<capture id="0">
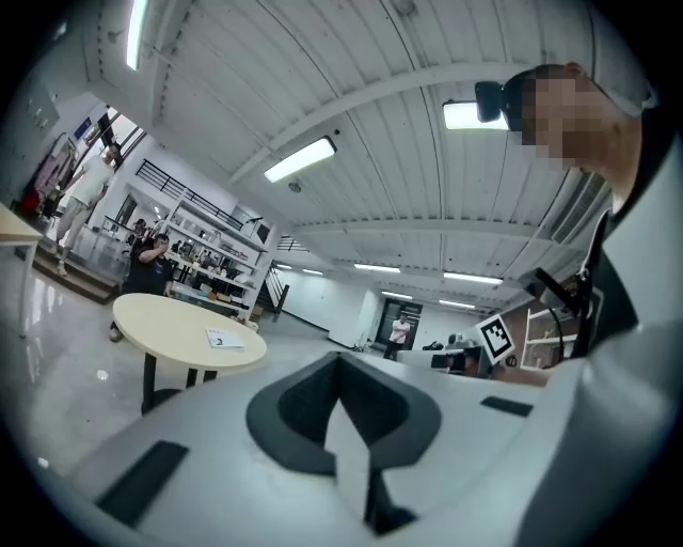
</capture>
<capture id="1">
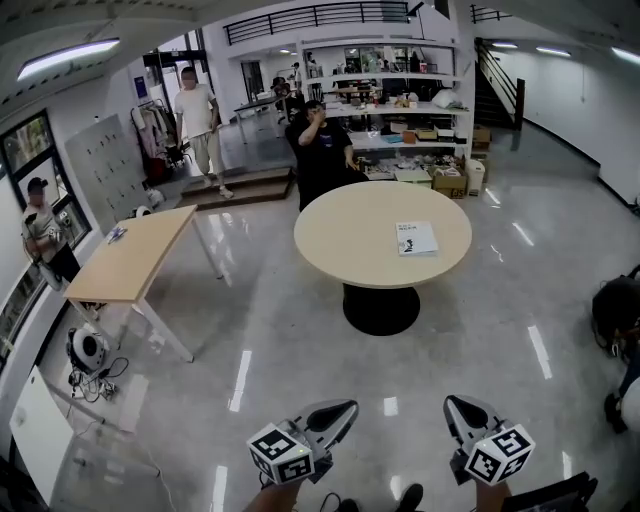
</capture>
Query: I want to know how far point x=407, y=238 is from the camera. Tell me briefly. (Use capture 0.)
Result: Somewhere near 3.00 m.
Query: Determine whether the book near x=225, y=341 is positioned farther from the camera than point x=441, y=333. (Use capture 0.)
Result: no
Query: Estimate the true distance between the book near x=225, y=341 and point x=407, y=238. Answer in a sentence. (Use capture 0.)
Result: It's about 3.18 m.
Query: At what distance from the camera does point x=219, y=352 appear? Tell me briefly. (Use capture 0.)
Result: Estimated at 0.64 m.
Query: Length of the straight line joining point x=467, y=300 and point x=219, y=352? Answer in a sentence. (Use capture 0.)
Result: They're about 6.39 m apart.
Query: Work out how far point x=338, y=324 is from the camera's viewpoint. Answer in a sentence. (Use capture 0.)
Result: Point x=338, y=324 sits about 5.66 m away.
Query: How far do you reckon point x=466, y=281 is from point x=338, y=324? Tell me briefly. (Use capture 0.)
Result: Roughly 4.30 m.
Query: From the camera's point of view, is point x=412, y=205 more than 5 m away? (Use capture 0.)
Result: no
